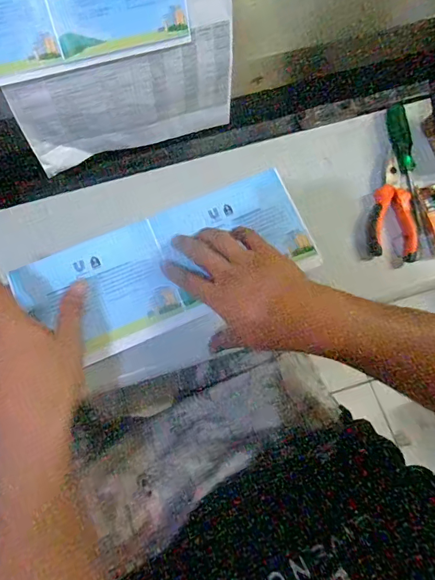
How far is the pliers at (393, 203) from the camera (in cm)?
51.4
